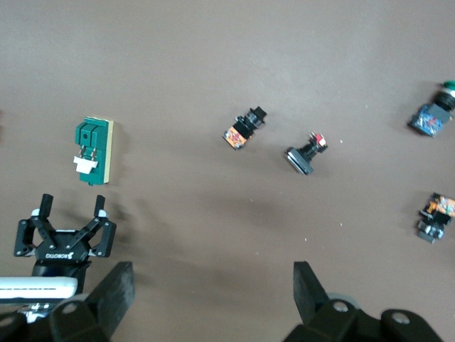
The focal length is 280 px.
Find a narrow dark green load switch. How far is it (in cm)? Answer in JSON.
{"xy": [94, 133], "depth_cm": 47.0}
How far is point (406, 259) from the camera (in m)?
0.478
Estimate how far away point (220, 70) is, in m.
0.462
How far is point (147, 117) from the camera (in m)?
0.498
